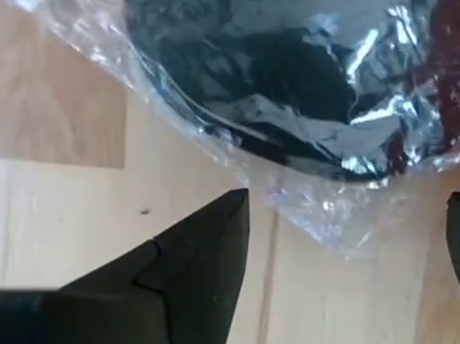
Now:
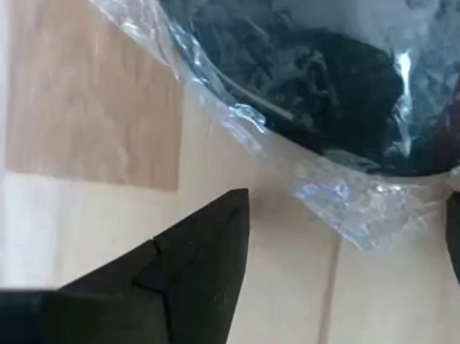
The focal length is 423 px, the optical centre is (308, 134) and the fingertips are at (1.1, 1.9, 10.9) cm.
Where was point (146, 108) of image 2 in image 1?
[91, 88]
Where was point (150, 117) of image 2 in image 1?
[95, 97]
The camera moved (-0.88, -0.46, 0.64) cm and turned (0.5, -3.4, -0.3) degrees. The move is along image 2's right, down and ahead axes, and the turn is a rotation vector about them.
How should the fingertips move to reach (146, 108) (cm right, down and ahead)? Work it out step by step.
In image 1: (91, 88)
Lens distortion: small
With the camera's turn undone = (91, 88) rotated by (-0.5, 3.4, 0.3) degrees = (122, 92)
Parallax in x = 122 − 146 = -24 px
Pixels from centre = 122 − 308 = -186 px
Depth = (focal length × move right − pixels from centre × move ahead) / parallax = (423 × (-0.88) − (-186) × 0.64) / (-24) = (-372.24 − (-119.04)) / (-24) = -253.2 / (-24) = 10.5 cm
Right of the camera = (x − centre x) × depth / focal length = (146 − 308) × 10.5 / 423 = -4.0 cm
Down from the camera = (y − centre y) × depth / focal length = (108 − 134) × 10.5 / 423 = -0.6 cm
From the fingertips = (right, down, depth) − fingertips = (-4.0, -0.6, 10.5) − (1.1, 1.9, 10.9) = (-5.1, -2.5, -0.4) cm
Is that point where the fingertips would close? no
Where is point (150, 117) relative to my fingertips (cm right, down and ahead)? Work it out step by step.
In image 1: (95, 97)
Lens distortion: small
With the camera's turn undone = (95, 97) rotated by (-0.5, 3.4, 0.3) degrees = (126, 101)
Parallax in x = 126 − 150 = -24 px
Pixels from centre = 126 − 308 = -182 px
Depth = (focal length × move right − pixels from centre × move ahead) / parallax = (423 × (-0.88) − (-182) × 0.64) / (-24) = (-372.24 − (-116.48)) / (-24) = -255.76 / (-24) = 10.7 cm
Right of the camera = (x − centre x) × depth / focal length = (150 − 308) × 10.7 / 423 = -4.0 cm
Down from the camera = (y − centre y) × depth / focal length = (117 − 134) × 10.7 / 423 = -0.4 cm
From the fingertips = (right, down, depth) − fingertips = (-4.0, -0.4, 10.7) − (1.1, 1.9, 10.9) = (-5.1, -2.3, -0.2) cm
Is that point where the fingertips would close? no
